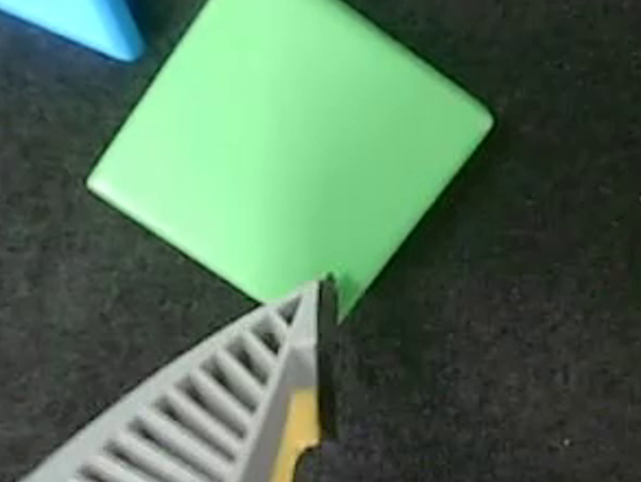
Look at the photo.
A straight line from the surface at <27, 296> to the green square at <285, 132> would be 4.4 cm long.
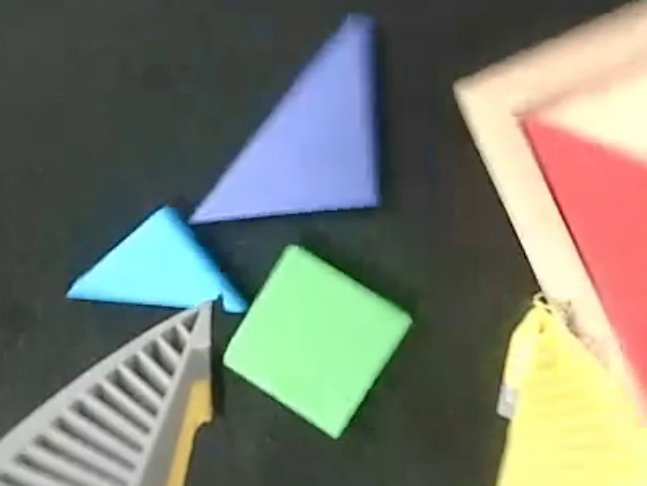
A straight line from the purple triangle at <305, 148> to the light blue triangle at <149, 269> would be 4.9 cm long.
